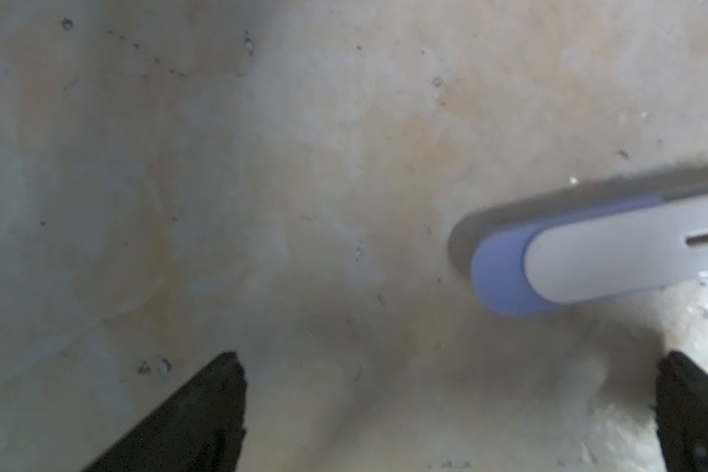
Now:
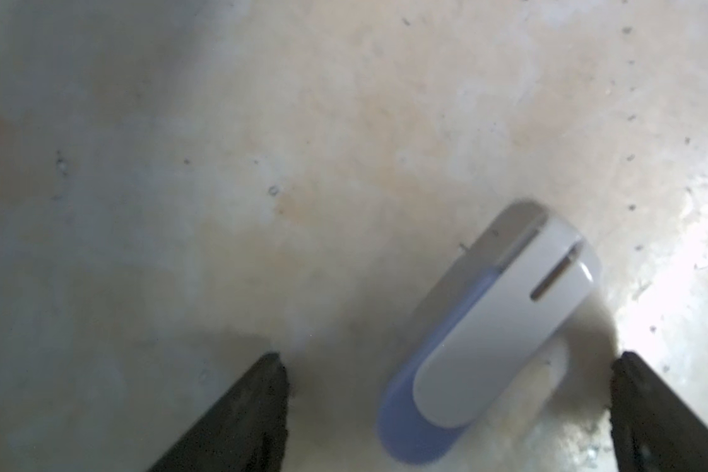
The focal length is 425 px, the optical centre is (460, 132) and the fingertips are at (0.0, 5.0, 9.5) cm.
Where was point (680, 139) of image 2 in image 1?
out of view
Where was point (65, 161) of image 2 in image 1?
[251, 41]
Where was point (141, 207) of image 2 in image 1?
[315, 89]
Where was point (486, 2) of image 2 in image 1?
out of view
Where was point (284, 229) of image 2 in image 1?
[444, 120]
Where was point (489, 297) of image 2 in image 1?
[642, 215]
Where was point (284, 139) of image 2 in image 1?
[452, 31]
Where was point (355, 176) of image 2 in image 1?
[519, 72]
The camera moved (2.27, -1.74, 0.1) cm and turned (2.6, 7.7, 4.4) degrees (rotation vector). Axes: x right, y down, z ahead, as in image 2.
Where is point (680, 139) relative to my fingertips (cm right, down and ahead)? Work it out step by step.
Same point in image 1: out of view, so can't triangulate
Depth by eye ≈ 9.3 cm
Right of the camera = (x − centre x) × depth / focal length = (680 − 460) × 9.3 / 425 = 4.8 cm
Down from the camera = (y − centre y) × depth / focal length = (139 − 132) × 9.3 / 425 = 0.2 cm
From the fingertips = (right, down, depth) − fingertips = (4.8, 0.2, 9.3) − (0.0, 5.0, 9.5) = (4.8, -4.8, -0.2) cm
If I closed now, would that point be between the fingertips? no
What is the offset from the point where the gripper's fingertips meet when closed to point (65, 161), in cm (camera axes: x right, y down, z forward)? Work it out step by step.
Same point in image 1: (251, 41)
Lens distortion: small
Corrected for the turn = (251, 41) rotated by (-2.6, -7.7, -4.4) degrees = (170, 74)
Disparity in x = 170 − 65 = 105 px
Pixels from centre = 170 − 460 = -290 px
Depth = (focal length × move right − pixels from centre × move ahead) / disparity = (425 × 2.27 − (-290) × 0.1) / 105 = (964.75 − (-29)) / 105 = 993.75 / 105 = 9.5 cm
Right of the camera = (x − centre x) × depth / focal length = (65 − 460) × 9.5 / 425 = -8.8 cm
Down from the camera = (y − centre y) × depth / focal length = (161 − 132) × 9.5 / 425 = 0.6 cm
From the fingertips = (right, down, depth) − fingertips = (-8.8, 0.6, 9.5) − (0.0, 5.0, 9.5) = (-8.8, -4.4, 0.0) cm
If I closed now, would that point be between the fingertips? no
